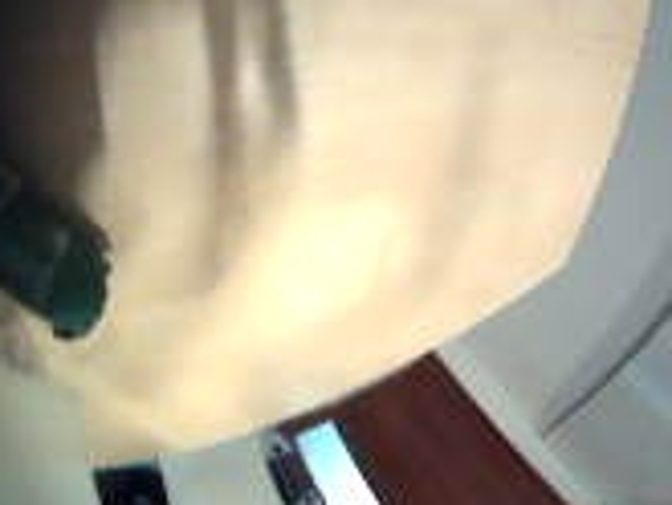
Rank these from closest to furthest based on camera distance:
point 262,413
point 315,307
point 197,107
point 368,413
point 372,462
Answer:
point 197,107, point 315,307, point 262,413, point 372,462, point 368,413

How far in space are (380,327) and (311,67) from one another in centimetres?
13.7

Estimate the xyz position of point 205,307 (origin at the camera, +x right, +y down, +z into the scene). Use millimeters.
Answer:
(-49, 21, 115)

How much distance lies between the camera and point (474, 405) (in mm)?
1378

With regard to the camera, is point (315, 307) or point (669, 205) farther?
point (669, 205)

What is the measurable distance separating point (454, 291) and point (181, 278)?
0.15 m

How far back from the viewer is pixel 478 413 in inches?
52.78

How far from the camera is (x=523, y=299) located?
916 mm

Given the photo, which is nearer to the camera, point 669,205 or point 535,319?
point 669,205

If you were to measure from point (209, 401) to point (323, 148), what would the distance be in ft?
0.46

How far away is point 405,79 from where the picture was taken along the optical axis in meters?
0.09

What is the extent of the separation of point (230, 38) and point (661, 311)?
89.2 cm

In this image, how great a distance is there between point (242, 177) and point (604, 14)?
20.0 cm

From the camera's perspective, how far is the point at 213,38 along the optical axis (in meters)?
0.06

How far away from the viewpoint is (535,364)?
3.194ft

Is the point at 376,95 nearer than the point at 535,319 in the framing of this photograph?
Yes

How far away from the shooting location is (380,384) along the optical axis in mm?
1628

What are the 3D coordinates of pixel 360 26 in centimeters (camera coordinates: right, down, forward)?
(0.4, -6.3, 7.2)

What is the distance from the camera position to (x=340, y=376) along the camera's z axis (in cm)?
18.7

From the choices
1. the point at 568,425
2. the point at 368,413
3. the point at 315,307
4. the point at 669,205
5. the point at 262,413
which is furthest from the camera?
the point at 368,413

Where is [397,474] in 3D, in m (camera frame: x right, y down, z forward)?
(0.227, 1.067, 1.289)

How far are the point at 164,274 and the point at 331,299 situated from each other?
2.72 inches

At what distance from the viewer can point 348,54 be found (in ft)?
0.25
